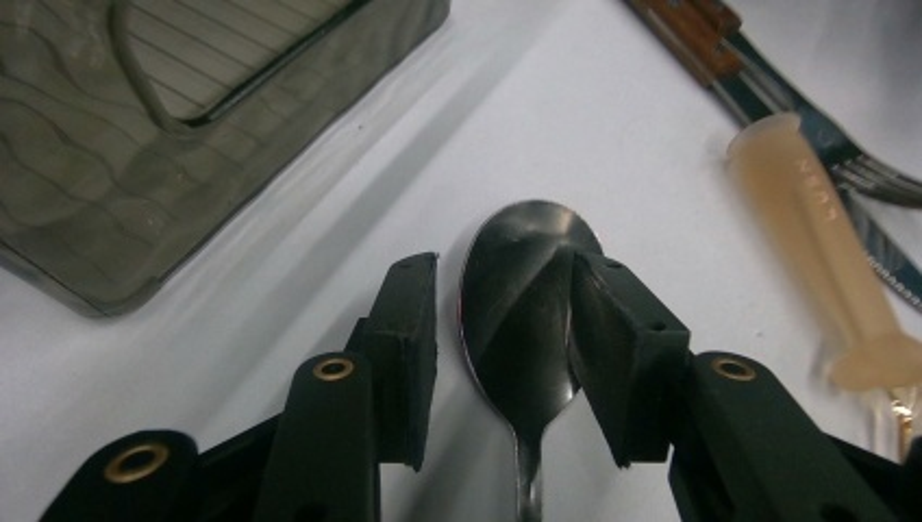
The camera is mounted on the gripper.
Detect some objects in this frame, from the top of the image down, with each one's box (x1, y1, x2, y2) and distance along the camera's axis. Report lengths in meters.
- clear gray plastic container: [0, 0, 450, 315], 0.083 m
- metal fork: [724, 33, 922, 209], 0.157 m
- beige plastic tube: [728, 115, 922, 391], 0.131 m
- metal spoon: [459, 200, 602, 522], 0.116 m

